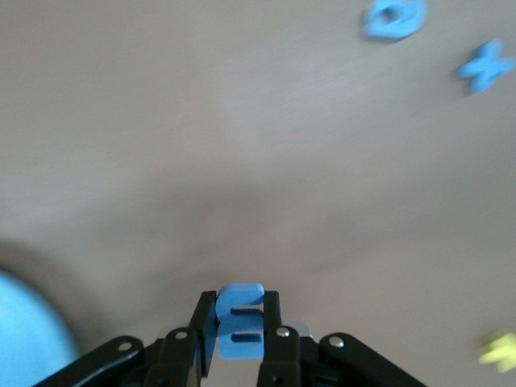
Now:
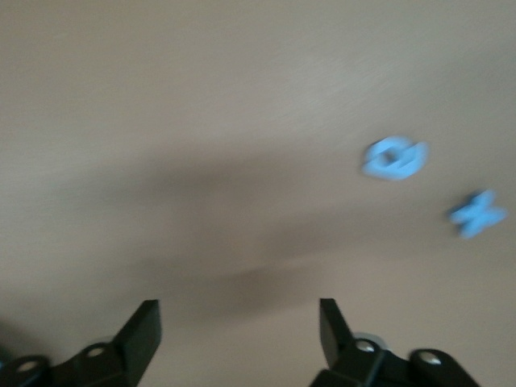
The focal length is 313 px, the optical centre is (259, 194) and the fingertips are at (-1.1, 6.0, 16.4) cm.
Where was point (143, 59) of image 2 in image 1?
out of view
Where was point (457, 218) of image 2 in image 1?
[466, 74]
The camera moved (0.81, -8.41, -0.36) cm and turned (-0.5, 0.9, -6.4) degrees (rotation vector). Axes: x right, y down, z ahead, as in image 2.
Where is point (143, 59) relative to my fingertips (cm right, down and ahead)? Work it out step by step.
In image 1: out of view, so can't triangulate
Depth by eye: about 20.0 cm
Right of the camera: about -7.5 cm
Down from the camera: about -8.8 cm
From the fingertips = (right, down, depth) - fingertips = (-7.5, -8.8, 20.0) - (-1.1, 6.0, 16.4) = (-6.4, -14.8, 3.6) cm
Between the fingers? no
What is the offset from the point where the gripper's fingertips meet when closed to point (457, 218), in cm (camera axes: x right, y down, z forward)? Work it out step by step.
In image 1: (466, 74)
Lens distortion: small
With the camera's turn undone = (466, 74) rotated by (0.5, -0.9, 6.4) degrees = (472, 96)
Shift in y = 96 - 218 = -122 px
Pixels from centre = 96 - 194 = -98 px
Depth = (focal length * move down - pixels from centre * move ahead) / shift = (313 * (-8.41) - (-98) * (-0.36)) / (-122) = (-2632.33 - 35.28) / (-122) = -2667.61 / (-122) = 21.9 cm
Right of the camera = (x - centre x) * depth / focal length = (457 - 259) * 21.9 / 313 = 13.9 cm
Down from the camera = (y - centre y) * depth / focal length = (218 - 194) * 21.9 / 313 = 1.7 cm
From the fingertips = (right, down, depth) - fingertips = (13.9, 1.7, 21.9) - (-1.1, 6.0, 16.4) = (15.0, -4.3, 5.5) cm
Between the fingers? no
